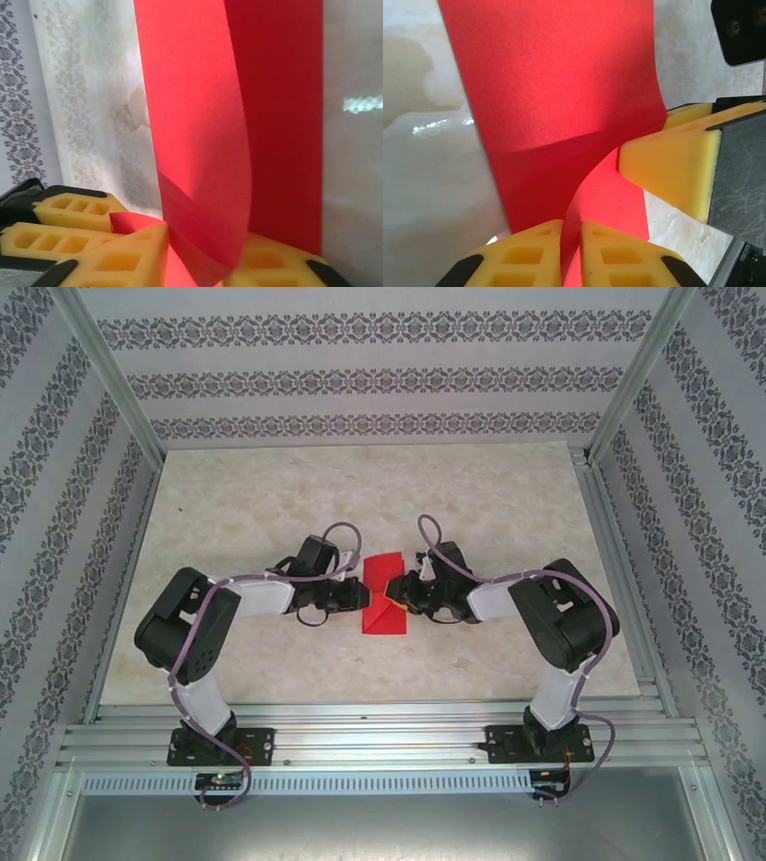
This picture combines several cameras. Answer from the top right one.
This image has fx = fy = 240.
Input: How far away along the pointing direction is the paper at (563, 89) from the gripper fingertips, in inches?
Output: Roughly 1.7 inches.
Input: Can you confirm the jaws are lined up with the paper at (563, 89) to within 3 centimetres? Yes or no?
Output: no
